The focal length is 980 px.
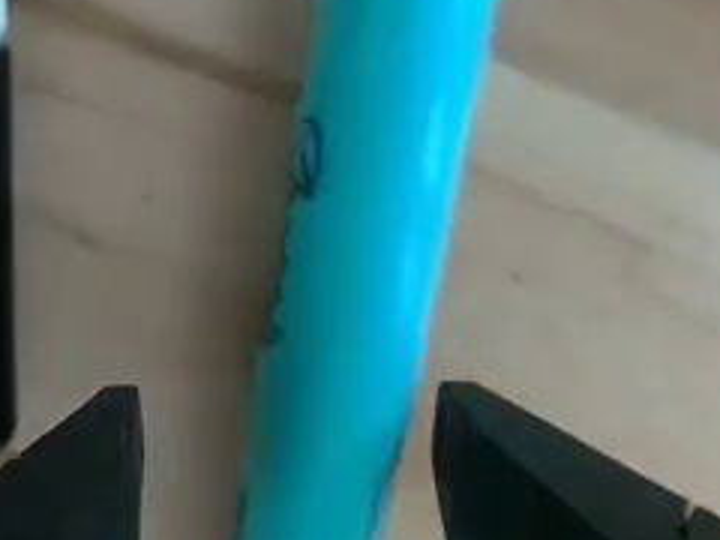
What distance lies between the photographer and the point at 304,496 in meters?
0.108

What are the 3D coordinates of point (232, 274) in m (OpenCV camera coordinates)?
(-0.015, 0.001, 0.114)

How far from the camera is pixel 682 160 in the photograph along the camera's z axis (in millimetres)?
119

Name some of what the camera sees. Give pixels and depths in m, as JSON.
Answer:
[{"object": "teal marker", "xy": [355, 226], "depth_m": 0.098}]

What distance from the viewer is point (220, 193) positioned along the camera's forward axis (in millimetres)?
110

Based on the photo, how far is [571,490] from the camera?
8.1cm

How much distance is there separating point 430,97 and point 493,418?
31 mm

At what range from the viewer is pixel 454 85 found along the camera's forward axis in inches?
3.73

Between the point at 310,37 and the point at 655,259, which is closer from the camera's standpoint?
the point at 310,37

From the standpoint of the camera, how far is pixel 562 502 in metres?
0.079

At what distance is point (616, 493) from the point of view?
81 millimetres

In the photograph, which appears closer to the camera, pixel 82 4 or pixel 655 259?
pixel 82 4

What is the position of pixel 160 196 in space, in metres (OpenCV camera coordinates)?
(-0.023, -0.008, 0.109)

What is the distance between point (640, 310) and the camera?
12.6 centimetres

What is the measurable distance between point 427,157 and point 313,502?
0.040 m

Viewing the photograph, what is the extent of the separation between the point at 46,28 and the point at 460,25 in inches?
1.69

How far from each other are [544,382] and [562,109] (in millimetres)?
35

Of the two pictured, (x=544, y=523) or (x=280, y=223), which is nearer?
(x=544, y=523)
